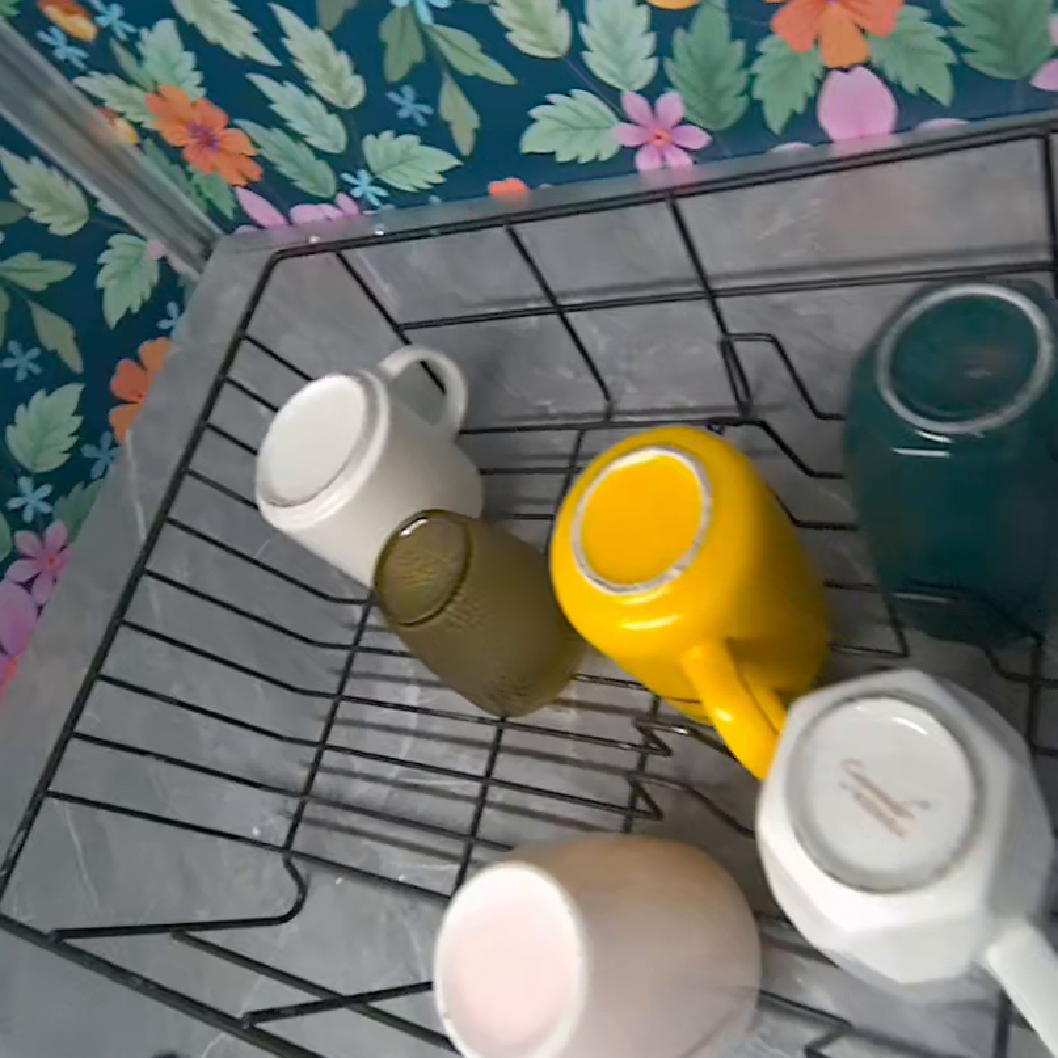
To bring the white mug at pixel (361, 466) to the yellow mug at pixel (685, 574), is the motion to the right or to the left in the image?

Right

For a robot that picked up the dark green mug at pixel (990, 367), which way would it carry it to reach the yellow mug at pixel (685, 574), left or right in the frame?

Left

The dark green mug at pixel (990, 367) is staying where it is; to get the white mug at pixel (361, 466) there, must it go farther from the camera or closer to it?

Closer

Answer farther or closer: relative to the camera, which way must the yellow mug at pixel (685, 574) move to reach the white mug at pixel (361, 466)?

Farther

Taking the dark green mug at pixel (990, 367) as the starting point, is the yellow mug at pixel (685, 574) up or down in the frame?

Down

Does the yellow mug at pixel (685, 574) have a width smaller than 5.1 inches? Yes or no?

Yes

